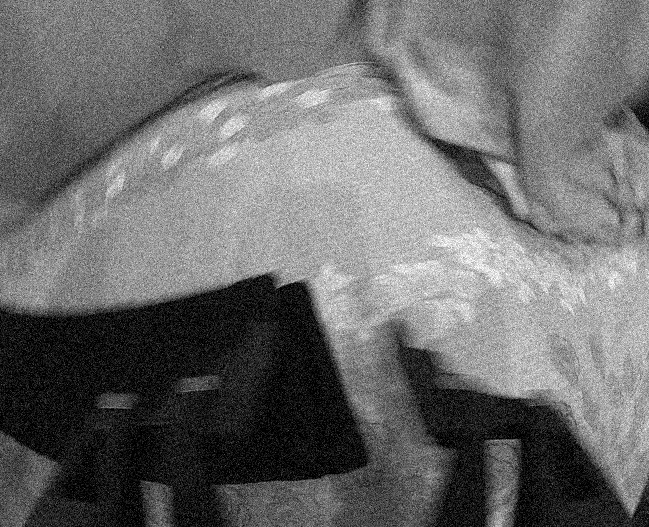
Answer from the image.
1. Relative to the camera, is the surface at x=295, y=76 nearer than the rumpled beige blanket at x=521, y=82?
no
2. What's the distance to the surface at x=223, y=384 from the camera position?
3.1 in
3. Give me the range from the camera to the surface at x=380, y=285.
6.9 in
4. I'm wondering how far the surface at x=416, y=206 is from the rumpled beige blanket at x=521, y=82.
5.0 in
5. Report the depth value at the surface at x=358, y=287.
7.0 in
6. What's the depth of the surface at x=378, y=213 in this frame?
8.0 in
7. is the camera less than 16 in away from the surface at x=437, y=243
yes
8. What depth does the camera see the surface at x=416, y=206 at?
7.9 in
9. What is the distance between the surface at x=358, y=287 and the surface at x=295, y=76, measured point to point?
12.9 in
